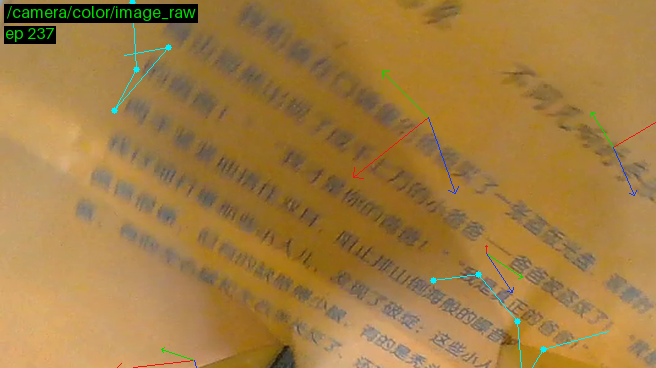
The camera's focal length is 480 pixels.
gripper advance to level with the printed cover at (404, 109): 0.3 in
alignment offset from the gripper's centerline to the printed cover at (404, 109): 0.0 in right, 1.9 in up
